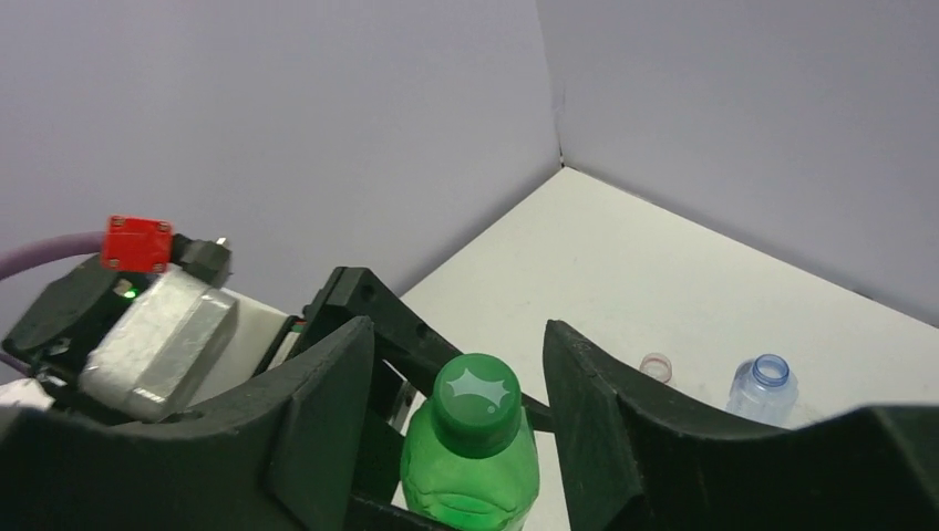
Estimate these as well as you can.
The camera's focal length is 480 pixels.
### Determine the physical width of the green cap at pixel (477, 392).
About 1.1 in, judging by the image.

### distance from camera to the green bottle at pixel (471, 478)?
Approximately 6.9 in.

